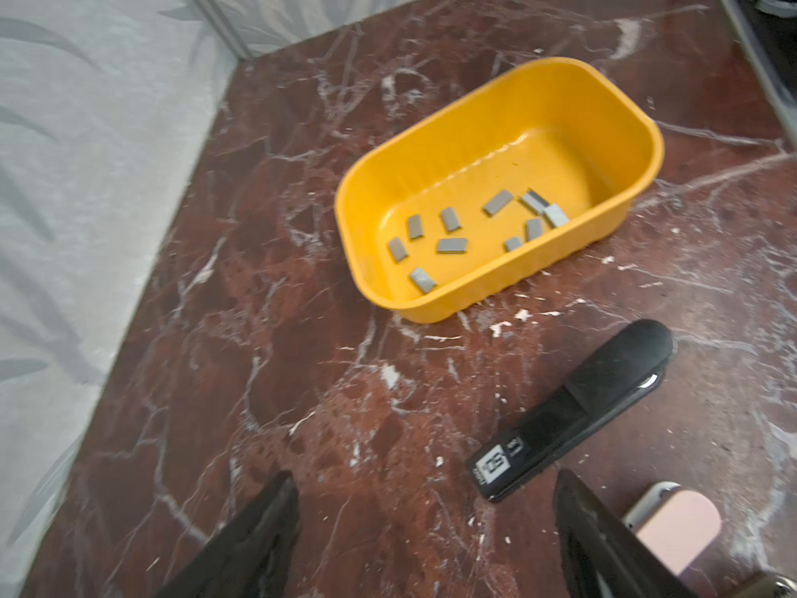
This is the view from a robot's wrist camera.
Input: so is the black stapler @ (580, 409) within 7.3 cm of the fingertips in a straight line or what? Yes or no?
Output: No
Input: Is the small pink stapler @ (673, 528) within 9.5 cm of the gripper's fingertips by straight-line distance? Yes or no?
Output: No
